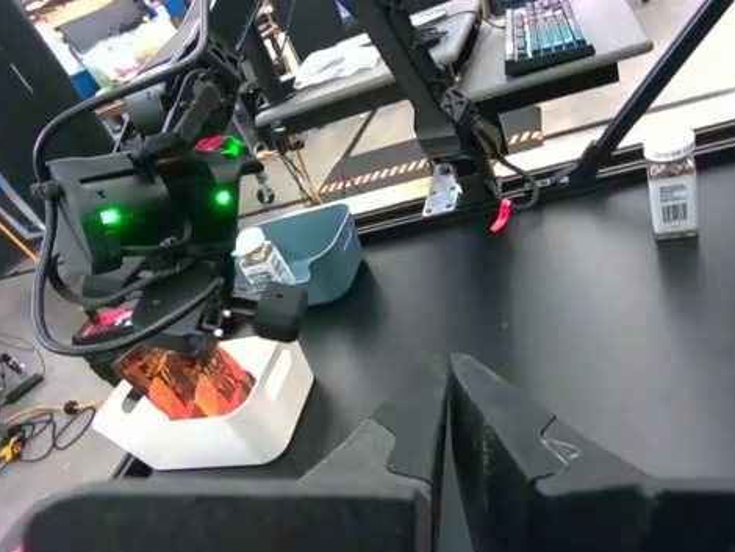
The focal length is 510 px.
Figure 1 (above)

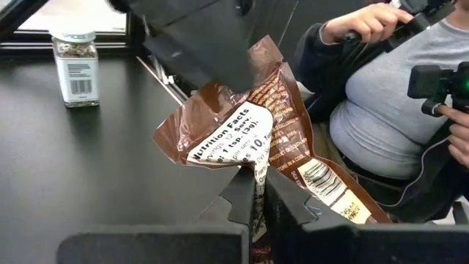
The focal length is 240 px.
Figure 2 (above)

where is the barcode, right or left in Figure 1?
right
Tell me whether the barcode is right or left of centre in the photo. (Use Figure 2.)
left
